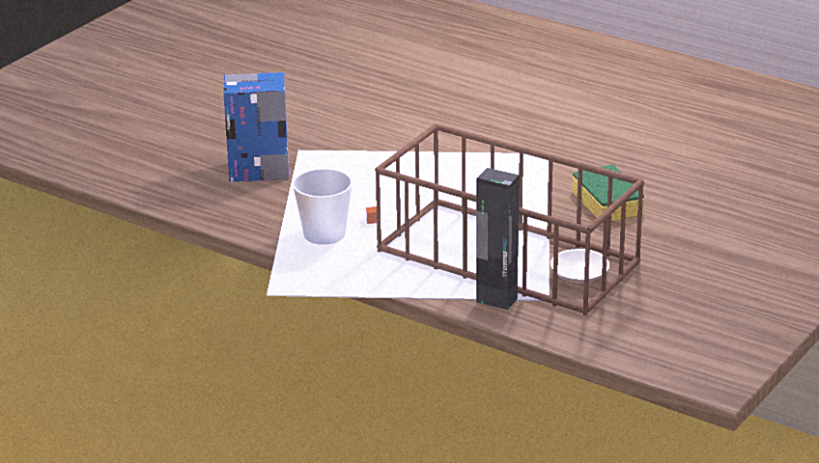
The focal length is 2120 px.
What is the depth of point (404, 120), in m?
3.533
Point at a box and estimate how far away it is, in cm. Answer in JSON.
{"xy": [497, 237], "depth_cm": 295.3}
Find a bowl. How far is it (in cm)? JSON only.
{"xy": [576, 265], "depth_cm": 310.1}
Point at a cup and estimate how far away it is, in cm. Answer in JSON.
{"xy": [323, 204], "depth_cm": 312.4}
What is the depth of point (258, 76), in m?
3.322
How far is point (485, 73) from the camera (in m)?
3.684
